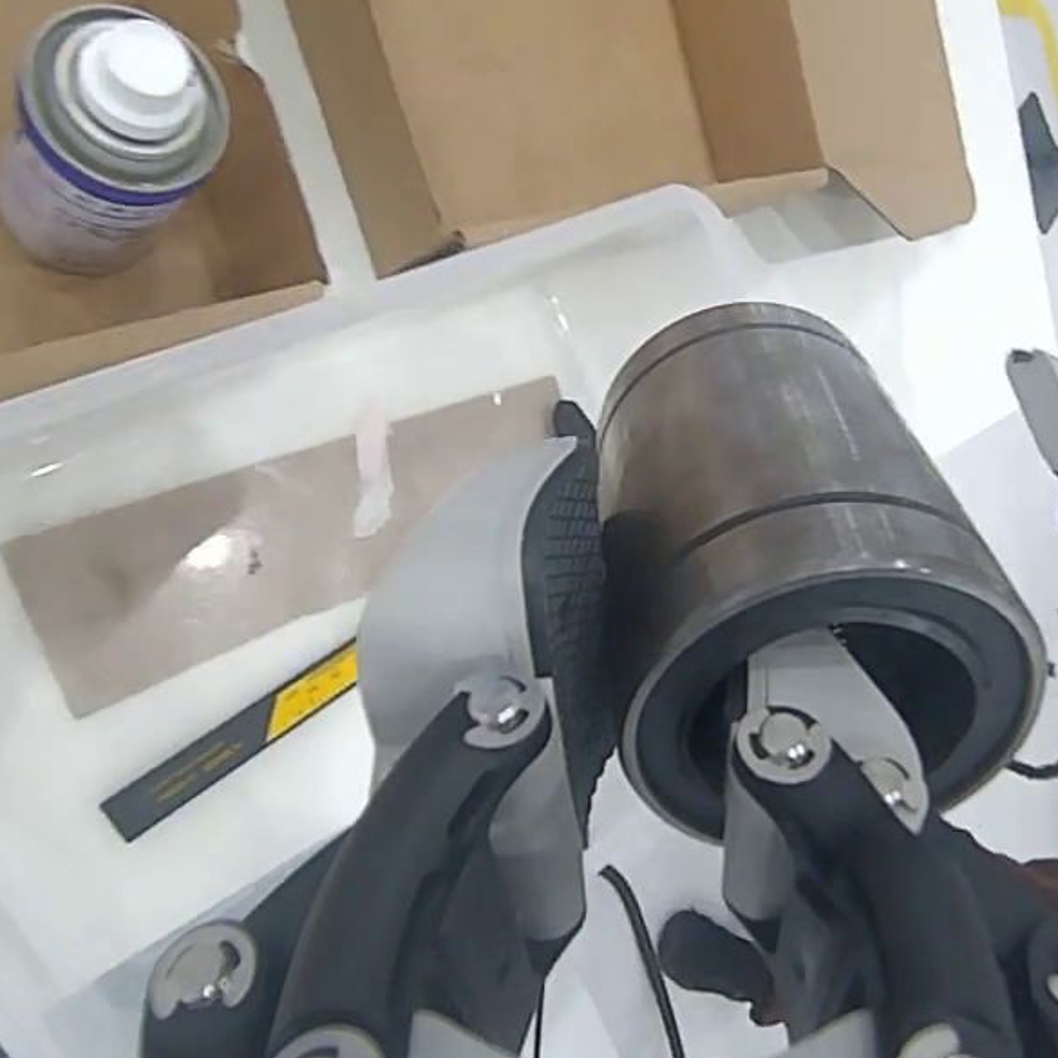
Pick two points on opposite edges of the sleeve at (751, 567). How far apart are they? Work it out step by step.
Actual size ≈ 5.1 cm
Opposite edges: (604, 588), (980, 536)
Apparent size = sqrt((980 - 604)^2 + (588 - 536)^2) = 380 px
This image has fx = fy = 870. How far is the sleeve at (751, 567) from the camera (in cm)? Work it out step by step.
Distance from the camera = focal length * actual size / apparent size = 870 * 5.1 / 380 = 11.7 cm
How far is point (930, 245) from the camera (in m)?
0.591
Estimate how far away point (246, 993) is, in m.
0.071
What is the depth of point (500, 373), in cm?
37.0
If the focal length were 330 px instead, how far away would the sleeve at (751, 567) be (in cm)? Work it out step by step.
Distance from the camera = focal length * actual size / apparent size = 330 * 5.1 / 380 = 4.4 cm
